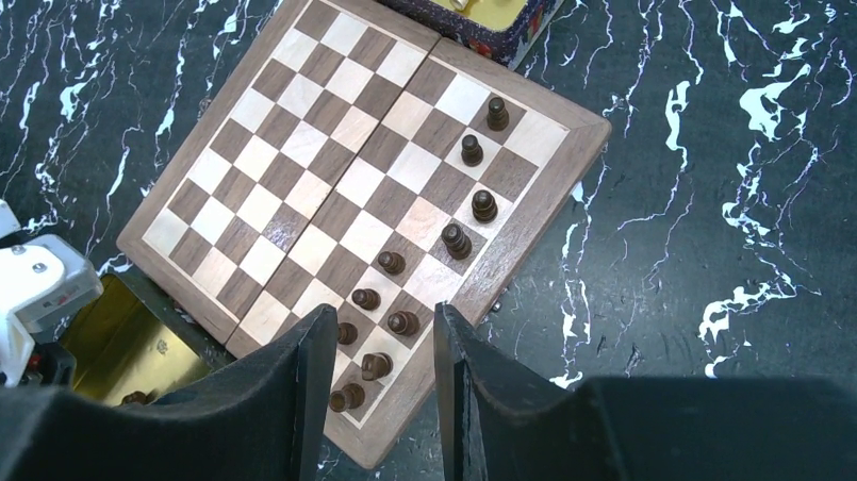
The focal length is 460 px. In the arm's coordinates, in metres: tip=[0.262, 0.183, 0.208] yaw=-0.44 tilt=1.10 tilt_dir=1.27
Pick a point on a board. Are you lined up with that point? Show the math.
Board: pixel (268, 258)
Spot straight below the gripper: (464, 337)
Gap right in the picture ≈ -0.142 m
Gap up in the picture ≈ 0.062 m
Picture right, in the arm's axes = (cos(yaw), sin(yaw)) = (cos(-0.44), sin(-0.44)) = (0.905, -0.426)
Picture up, in the arm's axes = (-sin(yaw), cos(yaw)) = (0.426, 0.905)
Move = gap right × picture right + gap up × picture up = -0.142 × (0.905, -0.426) + 0.062 × (0.426, 0.905) = (-0.102, 0.117) m
Target = tip + move = (0.262, 0.183) + (-0.102, 0.117) = (0.160, 0.300) m
Length of the move = √((-0.102)² + 0.117²) = 0.155 m
Lined up (within 0.02 m)? 0.155 ≥ 0.02, so no
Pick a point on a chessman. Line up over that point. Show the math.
Chessman: pixel (347, 398)
Spot straight below the gripper: (464, 337)
Gap right in the picture ≈ -0.071 m
Gap up in the picture ≈ -0.040 m
Picture right, in the arm's axes = (cos(yaw), sin(yaw)) = (cos(-0.44), sin(-0.44)) = (0.905, -0.426)
Picture up, in the arm's axes = (-sin(yaw), cos(yaw)) = (0.426, 0.905)
Move = gap right × picture right + gap up × picture up = -0.071 × (0.905, -0.426) + (-0.040) × (0.426, 0.905) = (-0.081, -0.006) m
Target = tip + move = (0.262, 0.183) + (-0.081, -0.006) = (0.181, 0.177) m
Length of the move = √((-0.081)² + (-0.006)²) = 0.081 m
Already lined up (within 0.02 m)? 0.081 ≥ 0.02, so no
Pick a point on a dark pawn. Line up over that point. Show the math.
Dark pawn: pixel (473, 153)
Spot straight below the gripper: (464, 337)
Gap right in the picture ≈ 0.018 m
Gap up in the picture ≈ 0.118 m
Picture right, in the arm's axes = (cos(yaw), sin(yaw)) = (cos(-0.44), sin(-0.44)) = (0.905, -0.426)
Picture up, in the arm's axes = (-sin(yaw), cos(yaw)) = (0.426, 0.905)
Move = gap right × picture right + gap up × picture up = 0.018 × (0.905, -0.426) + 0.118 × (0.426, 0.905) = (0.067, 0.099) m
Target = tip + move = (0.262, 0.183) + (0.067, 0.099) = (0.329, 0.282) m
Length of the move = √(0.067² + 0.099²) = 0.120 m
Already lined up (within 0.02 m)? 0.120 ≥ 0.02, so no
